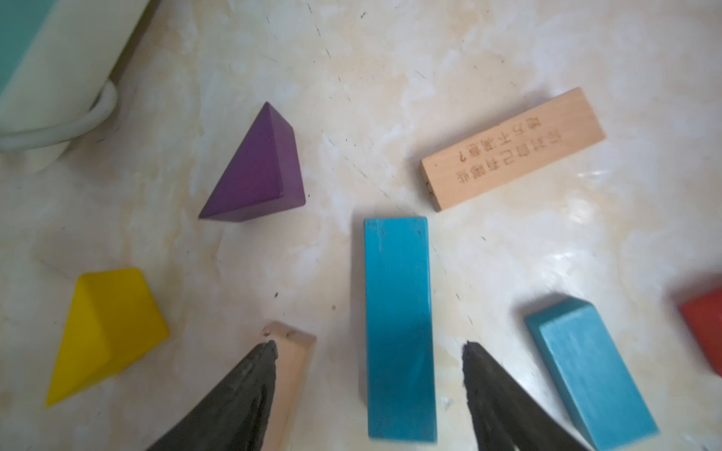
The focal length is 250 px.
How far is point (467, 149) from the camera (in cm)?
11.1
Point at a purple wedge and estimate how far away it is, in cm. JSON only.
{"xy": [257, 171], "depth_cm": 10.6}
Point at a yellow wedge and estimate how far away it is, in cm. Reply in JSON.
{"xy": [105, 332], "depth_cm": 11.0}
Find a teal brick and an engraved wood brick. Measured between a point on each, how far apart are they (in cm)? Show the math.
Teal brick: at (398, 329), depth ~ 10.6 cm
Engraved wood brick: at (512, 149), depth ~ 10.9 cm
Offset across the image ~ 8.7 cm
Depth offset = 10.9 - 10.6 = 0.3 cm
Distance = sqrt(offset across the image**2 + depth offset**2) = sqrt(8.7**2 + 0.3**2) = 8.7 cm
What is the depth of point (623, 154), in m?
0.116
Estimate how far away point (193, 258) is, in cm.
13.7
